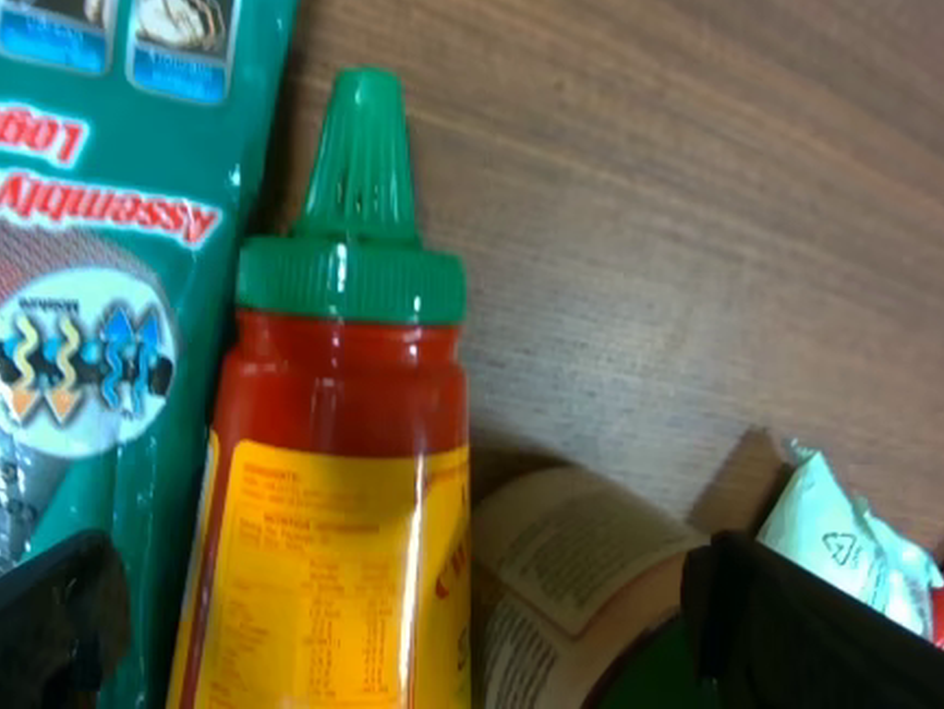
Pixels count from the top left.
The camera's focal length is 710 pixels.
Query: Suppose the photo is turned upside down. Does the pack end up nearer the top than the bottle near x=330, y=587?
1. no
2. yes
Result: 1. no
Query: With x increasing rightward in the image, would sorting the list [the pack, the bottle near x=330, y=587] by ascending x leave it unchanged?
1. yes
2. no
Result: 1. yes
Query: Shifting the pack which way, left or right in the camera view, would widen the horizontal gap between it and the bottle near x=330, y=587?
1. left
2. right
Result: 1. left
